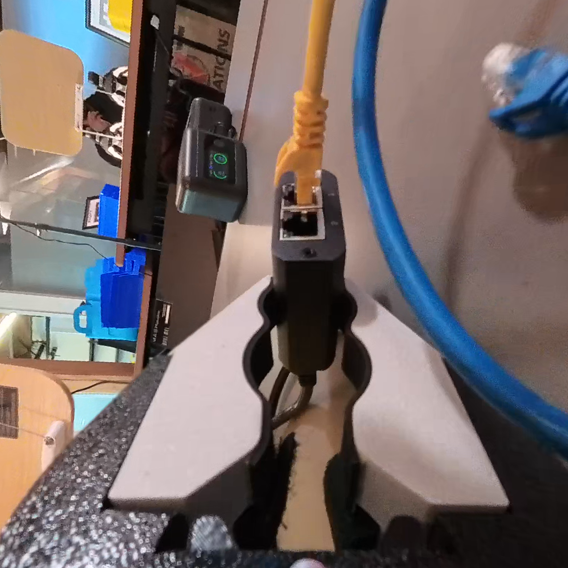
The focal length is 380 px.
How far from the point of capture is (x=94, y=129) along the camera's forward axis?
178.4cm

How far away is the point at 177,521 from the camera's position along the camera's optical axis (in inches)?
2.34

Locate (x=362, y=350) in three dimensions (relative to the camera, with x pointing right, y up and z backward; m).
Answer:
(0.020, -0.017, -0.094)

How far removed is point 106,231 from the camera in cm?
195.8

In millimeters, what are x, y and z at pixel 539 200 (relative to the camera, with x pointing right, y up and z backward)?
(62, 20, -91)

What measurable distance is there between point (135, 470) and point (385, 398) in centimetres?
5.0

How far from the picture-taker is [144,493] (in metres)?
0.06

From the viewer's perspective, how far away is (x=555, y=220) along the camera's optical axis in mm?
86

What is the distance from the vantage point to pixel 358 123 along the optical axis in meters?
0.09

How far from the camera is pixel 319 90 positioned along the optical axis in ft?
0.35

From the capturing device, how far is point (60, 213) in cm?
360.7

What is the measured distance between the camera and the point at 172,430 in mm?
73

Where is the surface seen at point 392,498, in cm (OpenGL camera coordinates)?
(1.9, -3.8, -6.3)
